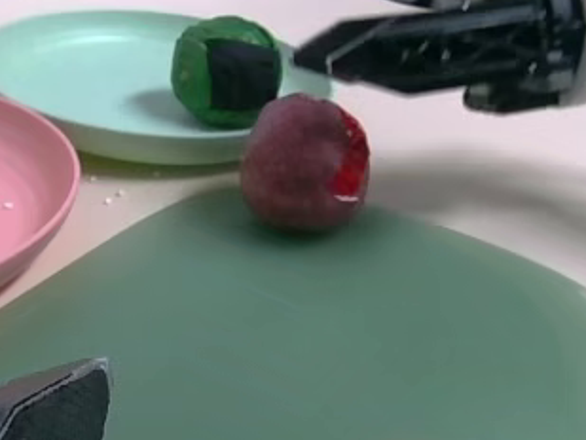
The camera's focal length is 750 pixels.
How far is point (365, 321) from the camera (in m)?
0.28
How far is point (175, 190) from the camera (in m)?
0.35
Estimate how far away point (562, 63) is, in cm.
29.7
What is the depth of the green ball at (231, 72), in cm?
39.6
